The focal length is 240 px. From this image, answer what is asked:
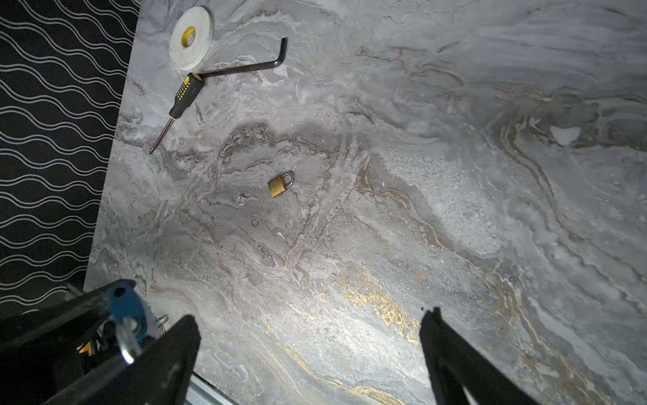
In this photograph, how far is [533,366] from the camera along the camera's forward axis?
9.22 inches

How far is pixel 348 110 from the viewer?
0.321 meters

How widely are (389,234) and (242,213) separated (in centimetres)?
22.7

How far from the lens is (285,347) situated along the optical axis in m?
0.329

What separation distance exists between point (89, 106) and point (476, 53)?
800mm

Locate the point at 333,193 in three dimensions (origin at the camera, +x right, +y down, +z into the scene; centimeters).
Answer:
(1.2, -1.2, 32.0)

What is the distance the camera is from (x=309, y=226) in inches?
12.98

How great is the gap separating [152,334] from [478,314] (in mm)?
288

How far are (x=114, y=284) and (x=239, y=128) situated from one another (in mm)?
295

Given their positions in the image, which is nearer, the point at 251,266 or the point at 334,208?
the point at 334,208

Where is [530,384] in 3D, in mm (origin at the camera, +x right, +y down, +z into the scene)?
(189, 155, 234)

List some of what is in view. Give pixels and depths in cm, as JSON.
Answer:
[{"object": "hex key", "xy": [247, 68], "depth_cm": 39.3}, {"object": "tape roll", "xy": [191, 37], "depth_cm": 45.5}, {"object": "small key", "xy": [245, 199], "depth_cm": 37.4}, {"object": "brass lock", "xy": [279, 185], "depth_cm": 34.1}, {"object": "screwdriver", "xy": [183, 94], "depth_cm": 41.9}]

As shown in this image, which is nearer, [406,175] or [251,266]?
[406,175]

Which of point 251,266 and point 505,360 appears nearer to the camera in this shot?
point 505,360

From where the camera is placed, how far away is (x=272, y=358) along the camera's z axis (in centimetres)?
33.5

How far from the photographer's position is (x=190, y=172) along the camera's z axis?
42.9cm

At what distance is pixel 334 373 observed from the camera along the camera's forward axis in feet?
0.987

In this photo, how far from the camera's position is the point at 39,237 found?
0.500 m
